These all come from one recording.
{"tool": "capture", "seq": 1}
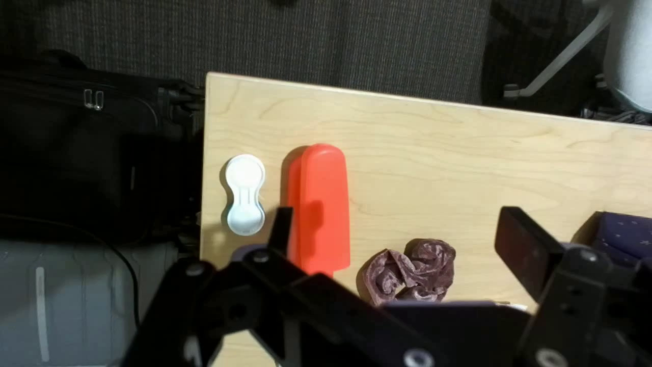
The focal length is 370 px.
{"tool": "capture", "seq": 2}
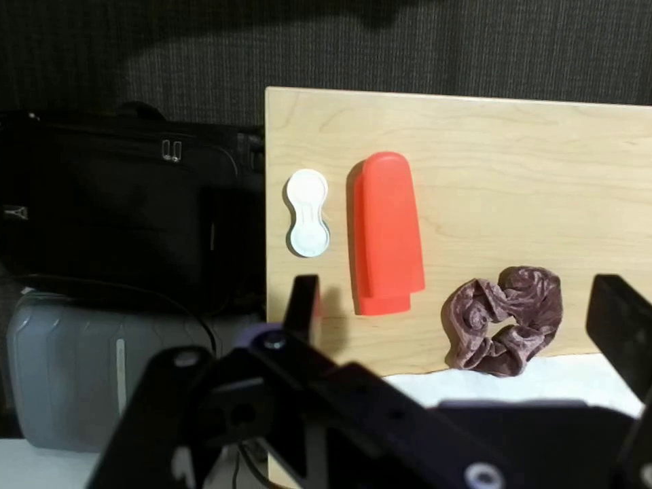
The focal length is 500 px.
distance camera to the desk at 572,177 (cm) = 38.2
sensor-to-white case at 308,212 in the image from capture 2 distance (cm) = 38.0
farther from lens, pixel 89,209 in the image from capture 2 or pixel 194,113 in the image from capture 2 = pixel 194,113 in the image from capture 2
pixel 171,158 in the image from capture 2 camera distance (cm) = 93.3
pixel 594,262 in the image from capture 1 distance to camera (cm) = 11.3
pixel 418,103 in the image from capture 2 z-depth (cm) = 36.8
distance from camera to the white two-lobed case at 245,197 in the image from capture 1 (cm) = 29.9
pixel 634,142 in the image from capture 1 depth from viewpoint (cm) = 39.7
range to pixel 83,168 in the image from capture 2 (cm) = 95.1
